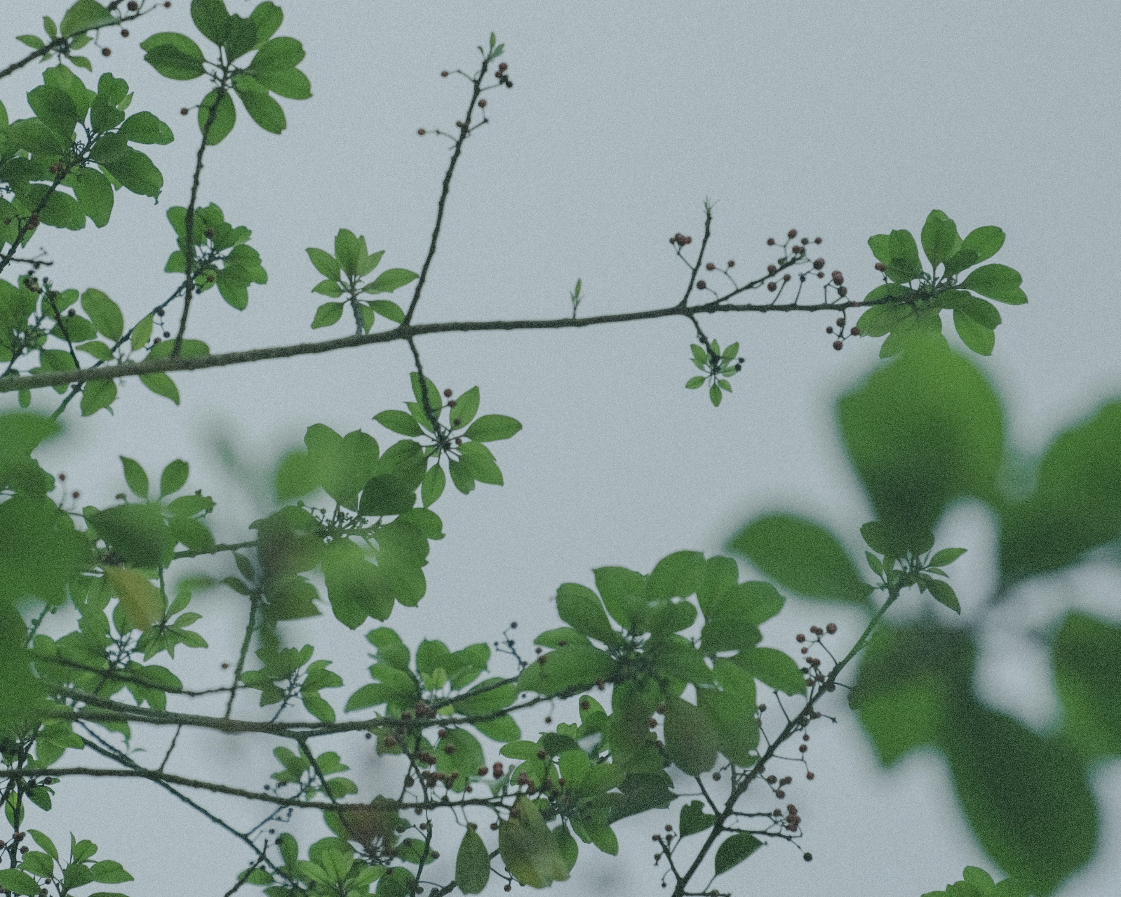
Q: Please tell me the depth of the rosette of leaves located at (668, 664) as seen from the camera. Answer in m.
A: 0.899
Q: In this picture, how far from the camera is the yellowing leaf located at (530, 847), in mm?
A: 1056
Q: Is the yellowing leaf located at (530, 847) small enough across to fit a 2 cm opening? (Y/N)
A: N.
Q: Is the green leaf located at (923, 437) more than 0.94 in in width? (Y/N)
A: Y.
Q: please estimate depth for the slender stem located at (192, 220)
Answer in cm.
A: 106.6
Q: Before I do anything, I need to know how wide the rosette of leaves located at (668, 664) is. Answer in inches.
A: 7.7
